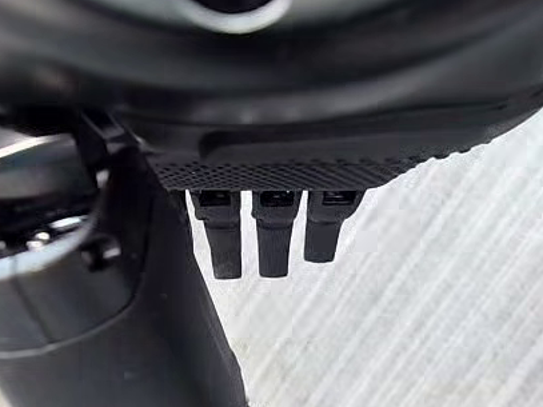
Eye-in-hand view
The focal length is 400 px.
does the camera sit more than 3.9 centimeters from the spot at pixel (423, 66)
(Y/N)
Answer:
Y
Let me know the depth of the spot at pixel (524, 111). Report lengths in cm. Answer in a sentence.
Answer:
The depth of the spot at pixel (524, 111) is 6.9 centimeters.
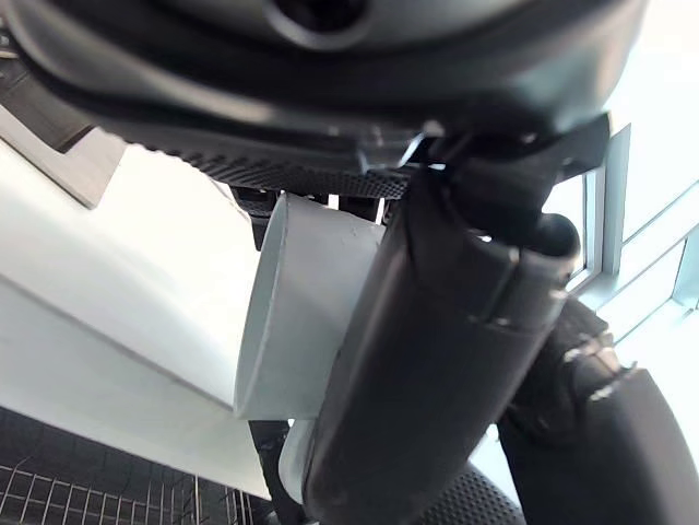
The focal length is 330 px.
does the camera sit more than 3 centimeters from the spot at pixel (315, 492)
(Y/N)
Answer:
Y
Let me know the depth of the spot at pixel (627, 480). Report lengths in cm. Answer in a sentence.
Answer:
The depth of the spot at pixel (627, 480) is 7.4 centimeters.
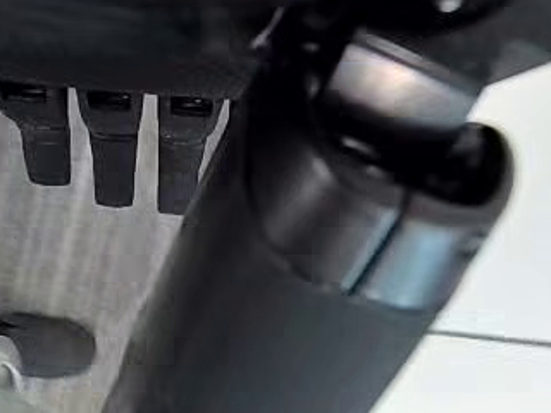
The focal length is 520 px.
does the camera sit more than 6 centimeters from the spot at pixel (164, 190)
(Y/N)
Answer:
Y
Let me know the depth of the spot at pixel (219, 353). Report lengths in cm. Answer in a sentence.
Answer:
The depth of the spot at pixel (219, 353) is 6.1 centimeters.
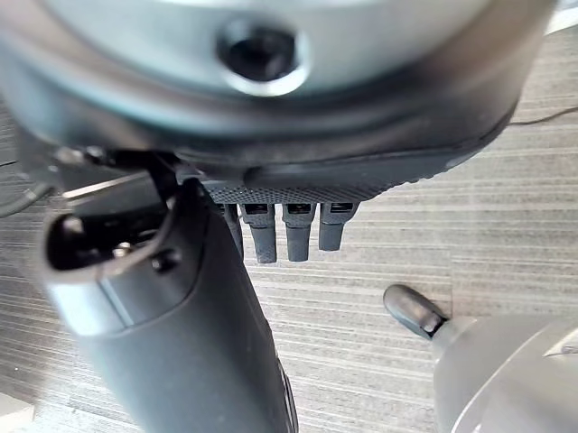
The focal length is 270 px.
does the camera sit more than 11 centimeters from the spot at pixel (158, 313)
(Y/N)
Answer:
N
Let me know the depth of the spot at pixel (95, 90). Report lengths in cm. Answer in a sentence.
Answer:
The depth of the spot at pixel (95, 90) is 4.3 centimeters.
